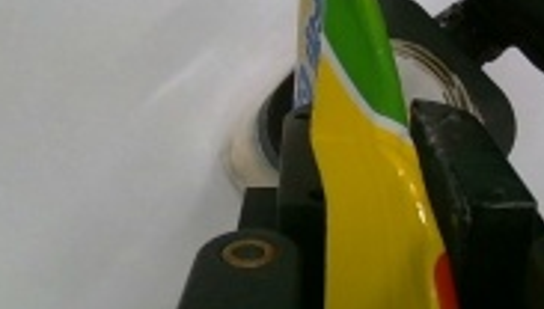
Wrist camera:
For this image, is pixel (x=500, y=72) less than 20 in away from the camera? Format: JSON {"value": true}
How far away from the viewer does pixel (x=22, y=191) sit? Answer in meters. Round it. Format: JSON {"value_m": 0.25}
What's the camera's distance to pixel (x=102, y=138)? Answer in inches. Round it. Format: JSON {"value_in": 10}
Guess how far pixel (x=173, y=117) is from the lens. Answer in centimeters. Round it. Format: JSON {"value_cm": 27}
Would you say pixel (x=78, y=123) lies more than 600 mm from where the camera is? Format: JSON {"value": false}
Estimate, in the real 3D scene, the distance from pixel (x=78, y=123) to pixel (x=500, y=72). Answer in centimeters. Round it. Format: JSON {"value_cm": 20}
